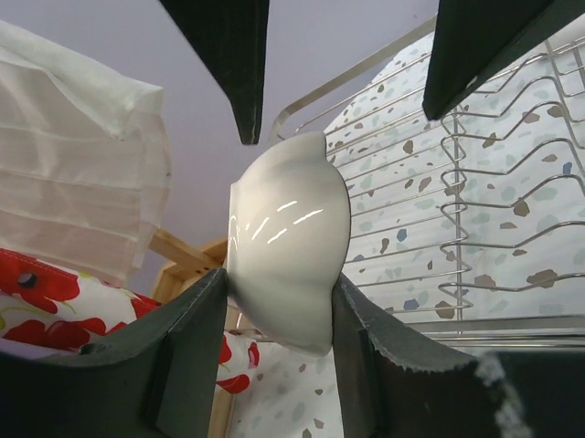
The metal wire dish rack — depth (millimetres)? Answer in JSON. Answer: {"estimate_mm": 331}
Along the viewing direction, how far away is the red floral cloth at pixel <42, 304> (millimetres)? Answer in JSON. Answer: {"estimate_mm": 230}
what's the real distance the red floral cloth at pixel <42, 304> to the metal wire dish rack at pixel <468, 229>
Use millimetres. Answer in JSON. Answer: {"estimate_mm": 344}
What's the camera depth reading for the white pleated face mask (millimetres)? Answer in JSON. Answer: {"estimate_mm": 322}
